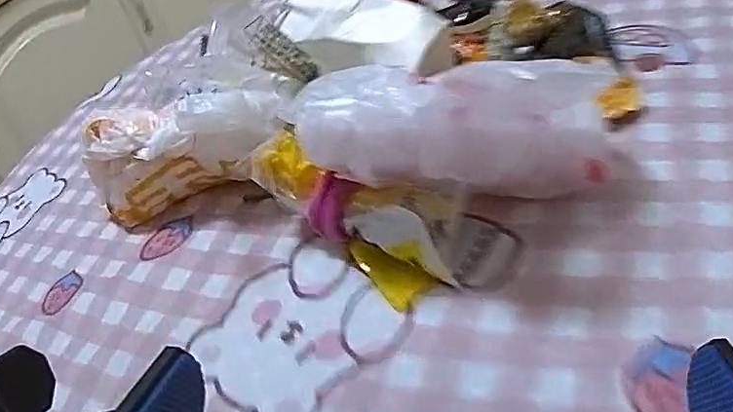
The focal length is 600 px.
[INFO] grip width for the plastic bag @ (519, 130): 3.6 cm
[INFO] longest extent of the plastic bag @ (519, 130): 10.5 cm
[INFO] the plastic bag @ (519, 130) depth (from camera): 18.8 cm
